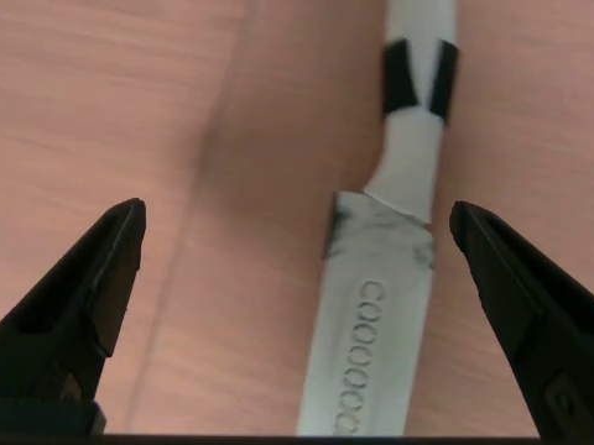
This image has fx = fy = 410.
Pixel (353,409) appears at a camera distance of 17.1 centimeters.
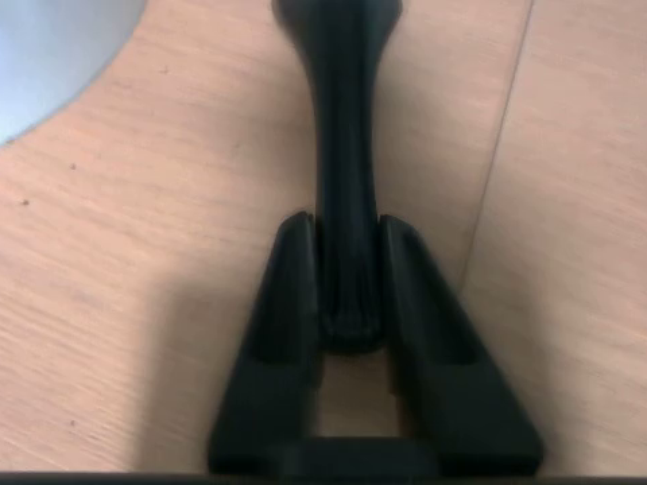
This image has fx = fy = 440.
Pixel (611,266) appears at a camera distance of 14.5 centimeters.
